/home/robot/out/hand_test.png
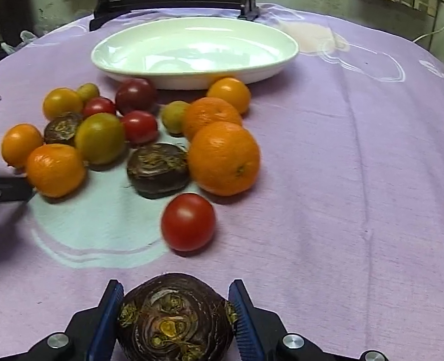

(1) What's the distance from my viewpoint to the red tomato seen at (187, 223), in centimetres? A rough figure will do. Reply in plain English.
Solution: Somewhere near 14 cm.
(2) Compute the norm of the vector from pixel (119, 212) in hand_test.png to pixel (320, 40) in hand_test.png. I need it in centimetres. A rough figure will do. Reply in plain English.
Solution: About 43 cm.
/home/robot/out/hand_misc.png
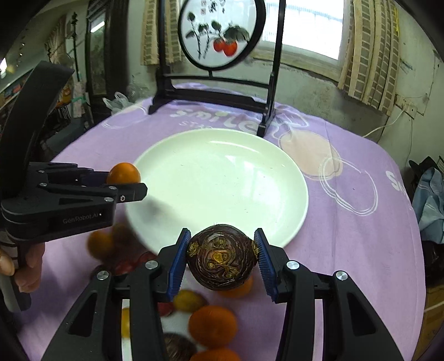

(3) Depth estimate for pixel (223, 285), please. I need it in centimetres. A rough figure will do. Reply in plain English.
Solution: It's about 9 cm away.
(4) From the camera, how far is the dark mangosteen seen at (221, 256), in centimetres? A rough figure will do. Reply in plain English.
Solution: The dark mangosteen seen at (221, 256) sits about 9 cm away.
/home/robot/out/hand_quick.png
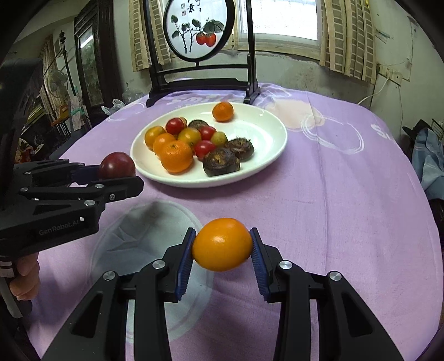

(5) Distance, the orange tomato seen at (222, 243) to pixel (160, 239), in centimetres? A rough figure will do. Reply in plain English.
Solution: My estimate is 11 cm.
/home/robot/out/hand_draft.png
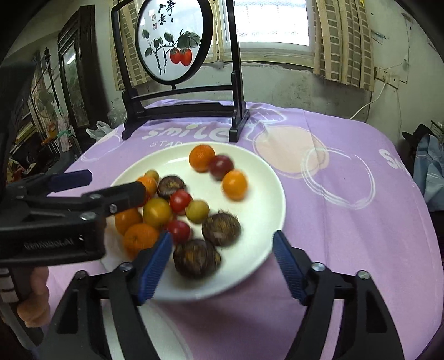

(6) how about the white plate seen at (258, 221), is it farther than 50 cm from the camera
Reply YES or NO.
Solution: NO
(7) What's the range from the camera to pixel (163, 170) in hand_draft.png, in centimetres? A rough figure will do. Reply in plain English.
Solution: Close to 28 cm.
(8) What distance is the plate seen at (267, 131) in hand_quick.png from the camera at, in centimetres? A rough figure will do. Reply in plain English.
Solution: Approximately 29 cm.
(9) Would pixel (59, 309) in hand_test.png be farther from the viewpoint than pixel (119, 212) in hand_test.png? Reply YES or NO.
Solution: NO
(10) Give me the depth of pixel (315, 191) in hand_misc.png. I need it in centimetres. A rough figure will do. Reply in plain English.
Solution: Pixel (315, 191) in hand_misc.png sits about 26 cm away.
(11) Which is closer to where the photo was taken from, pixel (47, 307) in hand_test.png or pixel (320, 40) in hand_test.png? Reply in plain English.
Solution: It looks like pixel (47, 307) in hand_test.png is nearer.
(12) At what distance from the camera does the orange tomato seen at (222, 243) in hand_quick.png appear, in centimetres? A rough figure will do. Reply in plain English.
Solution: Close to 9 cm.
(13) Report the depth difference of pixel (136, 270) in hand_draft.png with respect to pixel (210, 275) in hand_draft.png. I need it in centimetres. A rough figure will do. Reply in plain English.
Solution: About -8 cm.
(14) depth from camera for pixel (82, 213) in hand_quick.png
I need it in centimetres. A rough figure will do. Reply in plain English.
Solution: Somewhere near 7 cm.
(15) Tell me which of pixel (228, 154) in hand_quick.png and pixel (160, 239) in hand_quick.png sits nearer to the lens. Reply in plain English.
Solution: Pixel (160, 239) in hand_quick.png is nearer.
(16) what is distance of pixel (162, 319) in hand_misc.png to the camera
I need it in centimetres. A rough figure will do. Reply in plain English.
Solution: Approximately 13 cm.
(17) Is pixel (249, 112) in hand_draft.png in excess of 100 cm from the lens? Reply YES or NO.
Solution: NO
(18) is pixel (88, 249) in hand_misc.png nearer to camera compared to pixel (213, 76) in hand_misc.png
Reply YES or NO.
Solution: YES
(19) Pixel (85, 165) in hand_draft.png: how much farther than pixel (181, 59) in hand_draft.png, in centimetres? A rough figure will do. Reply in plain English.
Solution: The gap is 5 cm.
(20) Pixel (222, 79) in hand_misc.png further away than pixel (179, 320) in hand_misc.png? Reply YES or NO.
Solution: YES
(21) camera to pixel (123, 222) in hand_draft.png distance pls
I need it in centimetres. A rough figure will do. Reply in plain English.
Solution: It's about 18 cm away.
